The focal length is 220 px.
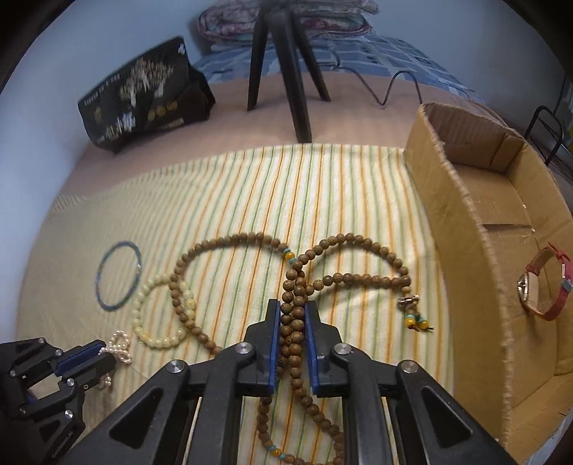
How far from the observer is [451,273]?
0.361 ft

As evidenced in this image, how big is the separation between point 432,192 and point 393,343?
102 mm

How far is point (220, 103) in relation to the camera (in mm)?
296

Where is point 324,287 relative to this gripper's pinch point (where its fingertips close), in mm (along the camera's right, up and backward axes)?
(22, 12, -7)

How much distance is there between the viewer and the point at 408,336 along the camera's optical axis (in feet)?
0.373

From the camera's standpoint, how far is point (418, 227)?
0.476ft

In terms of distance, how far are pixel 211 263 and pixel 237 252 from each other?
0.069 ft

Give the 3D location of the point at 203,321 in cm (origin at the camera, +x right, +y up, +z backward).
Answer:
(-5.7, -4.9, -13.5)

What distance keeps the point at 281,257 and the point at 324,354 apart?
0.084 meters

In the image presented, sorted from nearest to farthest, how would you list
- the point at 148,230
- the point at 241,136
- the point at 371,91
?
the point at 148,230, the point at 241,136, the point at 371,91

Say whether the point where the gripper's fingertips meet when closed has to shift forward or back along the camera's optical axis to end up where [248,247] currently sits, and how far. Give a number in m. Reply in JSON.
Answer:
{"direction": "forward", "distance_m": 0.028}

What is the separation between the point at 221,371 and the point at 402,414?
62mm

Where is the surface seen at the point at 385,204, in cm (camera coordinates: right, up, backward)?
(7.6, 3.5, -15.8)

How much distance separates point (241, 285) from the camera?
144 mm

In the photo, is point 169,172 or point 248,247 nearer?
point 248,247

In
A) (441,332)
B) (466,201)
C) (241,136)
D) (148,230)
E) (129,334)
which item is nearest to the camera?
(466,201)

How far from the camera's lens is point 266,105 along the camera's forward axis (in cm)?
26.7

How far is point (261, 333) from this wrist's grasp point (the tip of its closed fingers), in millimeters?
41

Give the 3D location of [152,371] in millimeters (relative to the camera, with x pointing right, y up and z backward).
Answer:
(-99, -90, -120)

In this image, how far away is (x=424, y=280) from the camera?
0.127m

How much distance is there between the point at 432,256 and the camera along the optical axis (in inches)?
5.22

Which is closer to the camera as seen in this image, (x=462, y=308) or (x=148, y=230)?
(x=462, y=308)

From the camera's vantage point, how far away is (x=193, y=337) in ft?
0.428

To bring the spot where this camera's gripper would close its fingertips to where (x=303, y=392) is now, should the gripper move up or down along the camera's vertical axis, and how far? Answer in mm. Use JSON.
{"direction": "down", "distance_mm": 42}

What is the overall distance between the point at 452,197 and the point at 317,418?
14.3 centimetres

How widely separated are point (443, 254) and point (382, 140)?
14.6 cm

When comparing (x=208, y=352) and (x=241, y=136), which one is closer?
(x=208, y=352)
